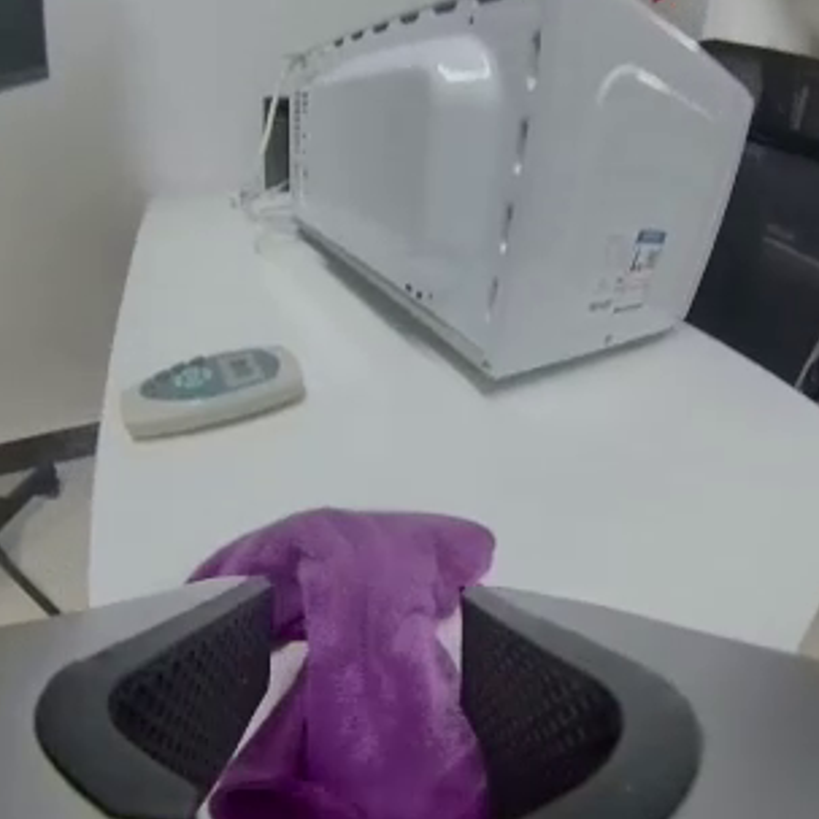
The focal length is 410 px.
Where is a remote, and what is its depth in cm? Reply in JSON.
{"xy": [220, 387], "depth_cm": 23.7}
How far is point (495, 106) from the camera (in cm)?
19.7
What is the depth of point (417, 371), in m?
0.30
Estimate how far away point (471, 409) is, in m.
0.27
